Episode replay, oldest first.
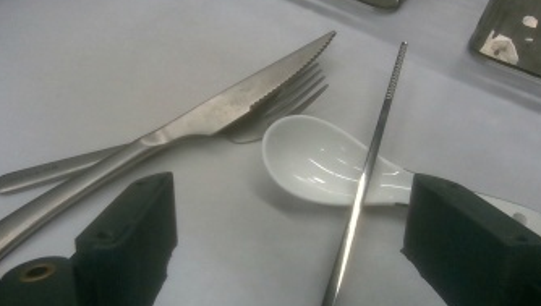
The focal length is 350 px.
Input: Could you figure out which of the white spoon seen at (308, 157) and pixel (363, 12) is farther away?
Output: Pixel (363, 12)
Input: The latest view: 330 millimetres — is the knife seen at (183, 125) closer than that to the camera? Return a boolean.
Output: True
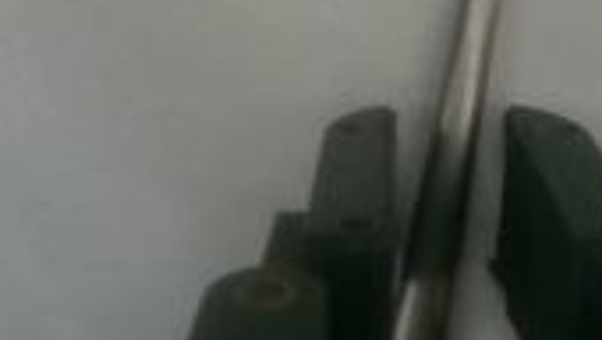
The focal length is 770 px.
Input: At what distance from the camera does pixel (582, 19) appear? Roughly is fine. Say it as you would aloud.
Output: One hundred four millimetres
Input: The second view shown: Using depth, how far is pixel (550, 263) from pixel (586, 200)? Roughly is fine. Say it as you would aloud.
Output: Seven millimetres
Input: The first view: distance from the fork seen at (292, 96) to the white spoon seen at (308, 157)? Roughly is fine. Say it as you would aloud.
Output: Fifty-one millimetres
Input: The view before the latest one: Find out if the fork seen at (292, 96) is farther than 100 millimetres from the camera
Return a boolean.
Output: True
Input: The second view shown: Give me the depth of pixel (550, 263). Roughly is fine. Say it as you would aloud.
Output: Seventy-six millimetres
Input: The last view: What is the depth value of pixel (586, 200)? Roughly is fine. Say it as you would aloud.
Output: Seventy-four millimetres
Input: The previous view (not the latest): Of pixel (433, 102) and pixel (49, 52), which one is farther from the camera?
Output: Pixel (49, 52)
